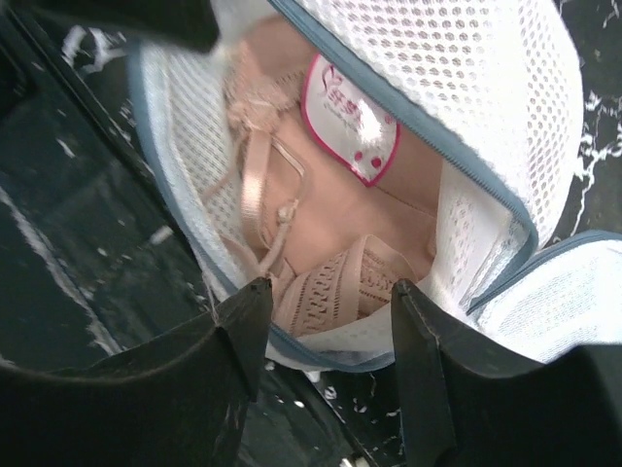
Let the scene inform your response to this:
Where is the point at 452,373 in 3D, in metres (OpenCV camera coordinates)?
(0.022, 0.021, 0.062)

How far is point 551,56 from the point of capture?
0.512 ft

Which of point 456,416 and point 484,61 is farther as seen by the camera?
point 484,61

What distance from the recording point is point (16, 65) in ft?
0.86

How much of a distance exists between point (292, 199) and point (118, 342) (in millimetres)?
134

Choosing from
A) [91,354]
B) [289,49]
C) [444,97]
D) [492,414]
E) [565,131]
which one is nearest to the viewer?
[492,414]

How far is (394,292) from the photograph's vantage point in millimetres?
125

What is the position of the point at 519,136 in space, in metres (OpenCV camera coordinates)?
(0.075, -0.035, 0.145)

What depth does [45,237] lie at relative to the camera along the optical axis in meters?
0.25

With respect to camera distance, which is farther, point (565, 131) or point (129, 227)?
point (129, 227)

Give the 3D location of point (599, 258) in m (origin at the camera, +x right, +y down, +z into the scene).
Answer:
(0.132, 0.011, 0.180)

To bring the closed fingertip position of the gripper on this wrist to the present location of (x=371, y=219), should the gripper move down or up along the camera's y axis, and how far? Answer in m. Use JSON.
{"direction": "up", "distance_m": 0.026}

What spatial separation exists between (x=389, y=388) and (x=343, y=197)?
10.9 centimetres

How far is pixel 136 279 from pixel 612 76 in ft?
0.97

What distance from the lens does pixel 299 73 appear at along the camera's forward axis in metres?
0.19

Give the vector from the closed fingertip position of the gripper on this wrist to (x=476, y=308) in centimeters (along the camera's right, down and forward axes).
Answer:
(6.1, 1.1, 1.6)

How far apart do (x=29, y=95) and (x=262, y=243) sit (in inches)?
7.03

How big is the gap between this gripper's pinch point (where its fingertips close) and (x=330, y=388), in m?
0.10

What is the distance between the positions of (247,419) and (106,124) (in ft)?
0.69

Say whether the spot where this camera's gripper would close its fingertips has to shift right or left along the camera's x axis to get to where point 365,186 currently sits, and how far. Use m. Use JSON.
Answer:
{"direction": "right", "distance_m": 0.020}

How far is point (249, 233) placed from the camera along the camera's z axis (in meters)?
0.19

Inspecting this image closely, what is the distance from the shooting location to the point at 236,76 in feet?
0.64

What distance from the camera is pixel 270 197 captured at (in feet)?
0.65

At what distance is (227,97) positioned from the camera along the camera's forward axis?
19.3 centimetres

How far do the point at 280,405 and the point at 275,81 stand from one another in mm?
169

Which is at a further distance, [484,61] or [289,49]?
[289,49]

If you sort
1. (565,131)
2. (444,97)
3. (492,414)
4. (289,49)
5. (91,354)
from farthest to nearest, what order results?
(91,354)
(289,49)
(565,131)
(444,97)
(492,414)
